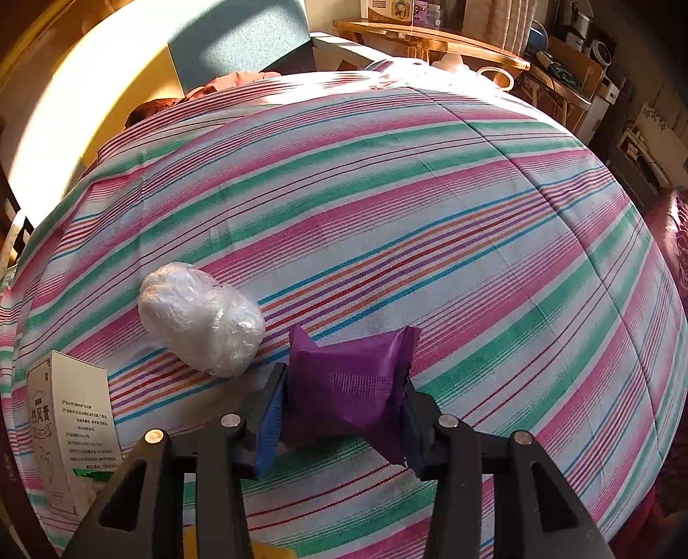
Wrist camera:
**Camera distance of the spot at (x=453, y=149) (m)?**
0.19 metres

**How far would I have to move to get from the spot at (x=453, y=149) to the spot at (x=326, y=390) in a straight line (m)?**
0.22 metres

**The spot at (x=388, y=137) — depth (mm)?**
196 millimetres

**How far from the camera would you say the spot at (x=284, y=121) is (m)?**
0.21 metres

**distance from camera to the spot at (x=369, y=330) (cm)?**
13 centimetres

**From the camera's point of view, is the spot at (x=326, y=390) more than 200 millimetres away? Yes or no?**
No

